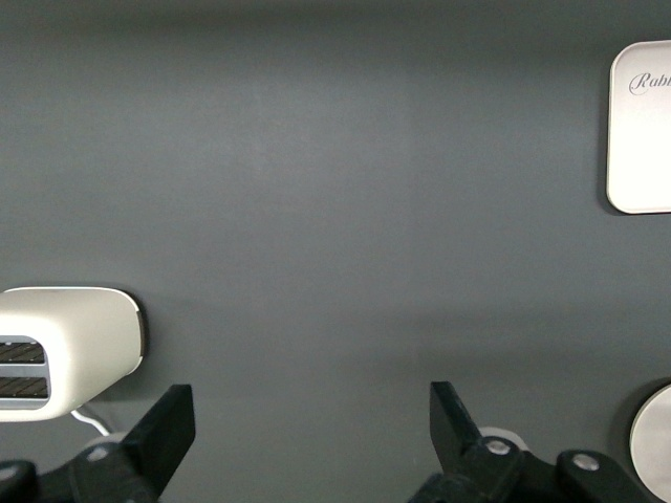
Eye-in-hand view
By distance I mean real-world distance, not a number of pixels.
the point at column 224, row 66–the point at column 143, row 69 distance: 11.9 cm
depth to the point at column 360, row 133: 56.7 cm
distance from camera to the point at column 295, row 78: 56.3 cm
measured distance the point at column 118, row 327 to the point at column 233, row 373: 17.4 cm
3D distance between the point at column 220, row 304 and the point at column 360, row 133: 32.1 cm
the point at column 233, row 373 camera distance: 61.6 cm
